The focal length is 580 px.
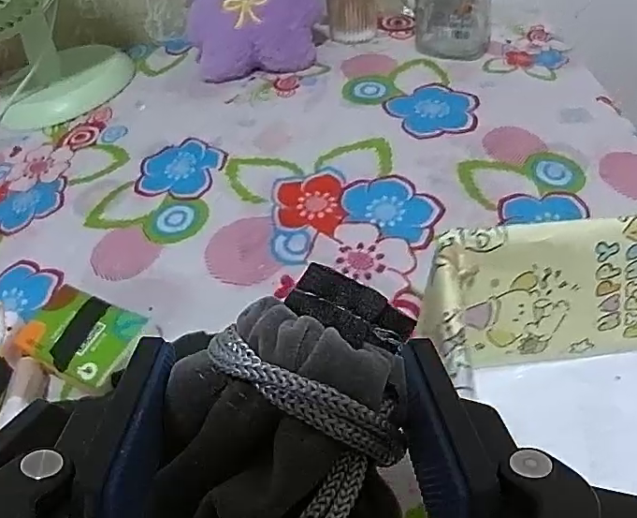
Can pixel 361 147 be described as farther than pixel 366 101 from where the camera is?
No

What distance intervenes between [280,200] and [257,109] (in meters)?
0.143

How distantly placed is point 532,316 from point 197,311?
0.197m

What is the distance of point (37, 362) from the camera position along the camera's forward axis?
0.309m

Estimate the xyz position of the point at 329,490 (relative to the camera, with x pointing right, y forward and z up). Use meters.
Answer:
(0.002, 0.098, -0.042)

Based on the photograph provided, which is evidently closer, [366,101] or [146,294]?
[146,294]

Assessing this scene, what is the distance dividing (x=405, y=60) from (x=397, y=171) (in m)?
0.197

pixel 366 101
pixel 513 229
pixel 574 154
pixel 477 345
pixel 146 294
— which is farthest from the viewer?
pixel 366 101

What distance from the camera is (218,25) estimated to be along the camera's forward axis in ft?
1.756

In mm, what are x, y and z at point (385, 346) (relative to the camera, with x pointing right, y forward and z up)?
(13, 111, -17)

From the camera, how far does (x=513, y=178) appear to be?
16.18 inches

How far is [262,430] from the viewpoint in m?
0.102

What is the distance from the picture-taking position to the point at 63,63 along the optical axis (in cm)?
61.4

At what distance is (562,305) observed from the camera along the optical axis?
249mm

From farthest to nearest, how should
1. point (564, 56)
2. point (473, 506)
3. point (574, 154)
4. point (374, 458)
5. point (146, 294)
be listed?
point (564, 56), point (574, 154), point (146, 294), point (374, 458), point (473, 506)

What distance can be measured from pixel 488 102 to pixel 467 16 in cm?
10.2

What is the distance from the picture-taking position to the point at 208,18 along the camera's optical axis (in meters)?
0.537

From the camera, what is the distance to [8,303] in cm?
36.5

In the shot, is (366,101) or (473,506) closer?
(473,506)

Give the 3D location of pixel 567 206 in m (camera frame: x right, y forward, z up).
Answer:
(0.178, 0.384, 0.034)

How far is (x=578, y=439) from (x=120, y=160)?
41.6 centimetres

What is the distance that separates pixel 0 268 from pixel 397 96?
37.2cm

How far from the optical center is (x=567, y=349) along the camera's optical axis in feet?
0.881
